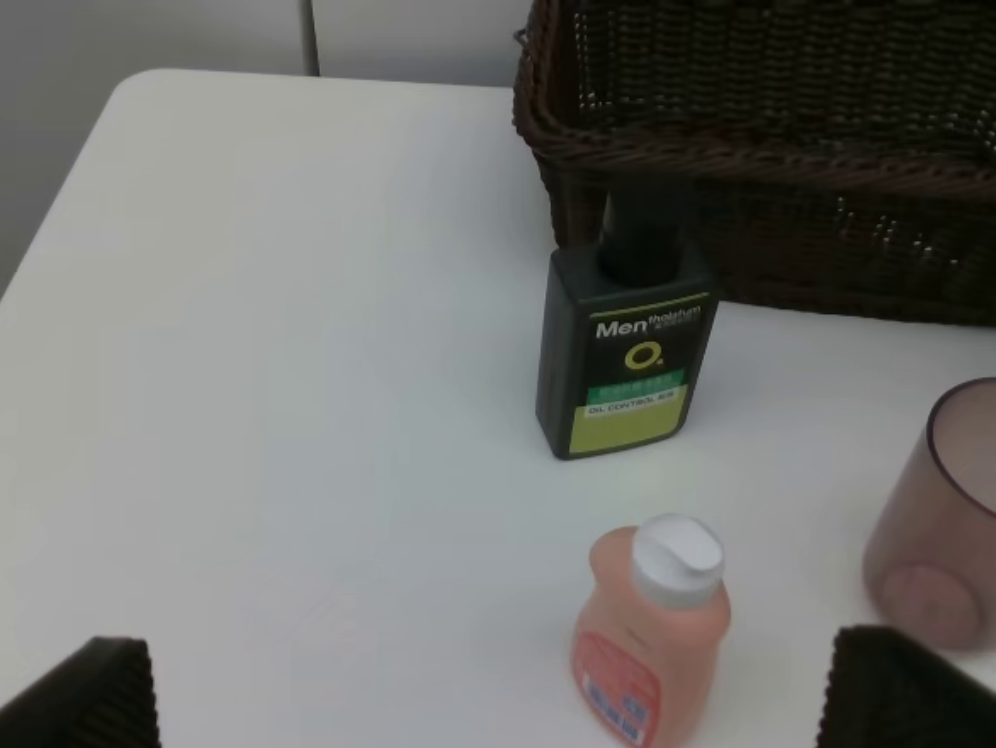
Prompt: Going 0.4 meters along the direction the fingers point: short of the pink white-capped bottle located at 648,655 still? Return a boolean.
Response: False

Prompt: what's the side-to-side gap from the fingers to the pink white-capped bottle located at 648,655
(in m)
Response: 0.068 meters to the right

